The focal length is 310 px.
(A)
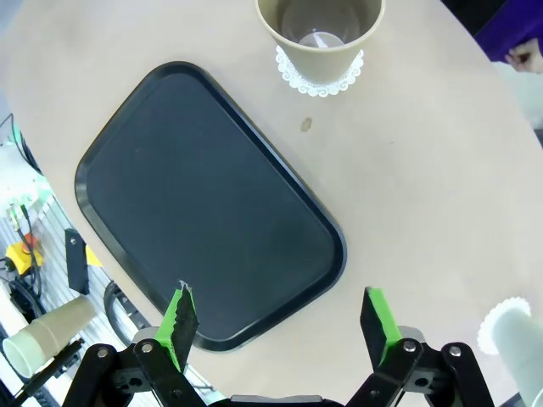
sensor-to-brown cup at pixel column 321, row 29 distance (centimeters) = 29.0
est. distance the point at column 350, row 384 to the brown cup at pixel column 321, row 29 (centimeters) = 46.4
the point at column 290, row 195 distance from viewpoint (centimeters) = 34.5
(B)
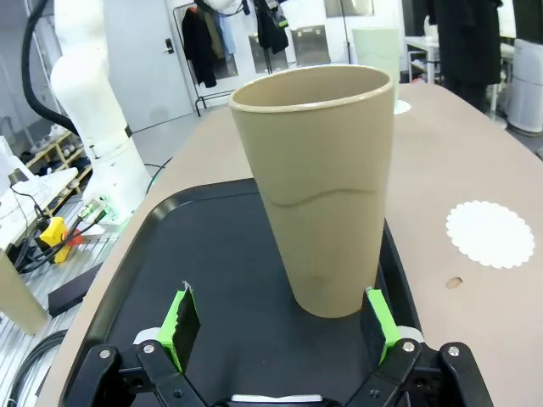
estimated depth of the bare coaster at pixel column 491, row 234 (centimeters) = 24.5
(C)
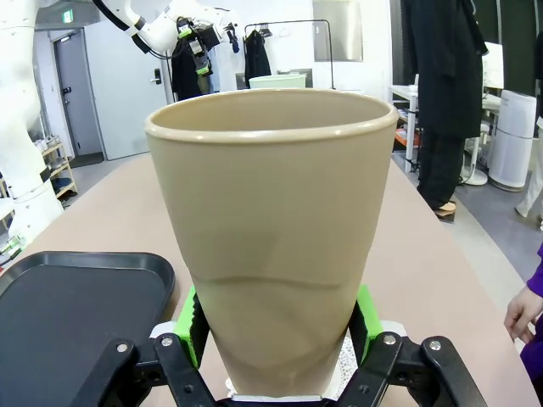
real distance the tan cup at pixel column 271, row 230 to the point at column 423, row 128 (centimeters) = 201.5
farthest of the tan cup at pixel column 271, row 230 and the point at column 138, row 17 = point at column 138, row 17
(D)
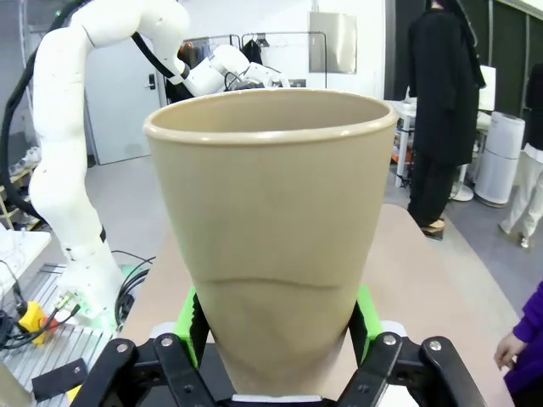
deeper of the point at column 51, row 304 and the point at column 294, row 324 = point at column 51, row 304
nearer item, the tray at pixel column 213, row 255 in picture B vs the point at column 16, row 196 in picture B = tray at pixel column 213, row 255 in picture B
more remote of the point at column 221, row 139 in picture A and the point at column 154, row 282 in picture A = point at column 154, row 282 in picture A
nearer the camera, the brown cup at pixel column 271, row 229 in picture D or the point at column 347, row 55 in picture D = brown cup at pixel column 271, row 229 in picture D
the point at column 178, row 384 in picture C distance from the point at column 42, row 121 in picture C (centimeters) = 389.3
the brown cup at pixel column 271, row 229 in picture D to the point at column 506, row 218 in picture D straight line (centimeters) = 298.4
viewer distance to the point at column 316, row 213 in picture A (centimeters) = 34.2
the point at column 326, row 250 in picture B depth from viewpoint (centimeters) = 16.9
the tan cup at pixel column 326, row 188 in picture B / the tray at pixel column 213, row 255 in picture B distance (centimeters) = 17.8
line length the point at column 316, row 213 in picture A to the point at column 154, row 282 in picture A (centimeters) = 24.1
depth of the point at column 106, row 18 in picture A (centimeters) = 33.5
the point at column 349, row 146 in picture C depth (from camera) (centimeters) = 6.3
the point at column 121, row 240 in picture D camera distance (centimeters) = 216.9
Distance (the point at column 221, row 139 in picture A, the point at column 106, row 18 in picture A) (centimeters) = 26.8
